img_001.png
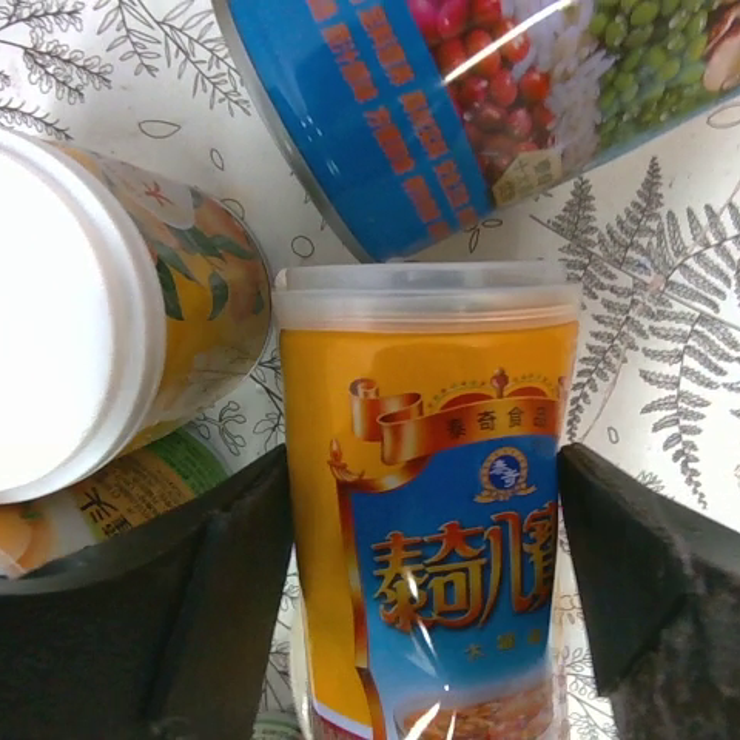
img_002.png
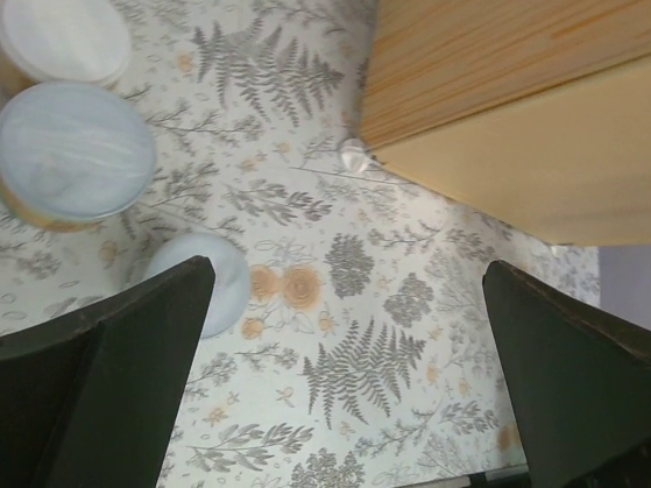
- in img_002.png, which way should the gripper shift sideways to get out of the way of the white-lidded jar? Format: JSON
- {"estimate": "right"}
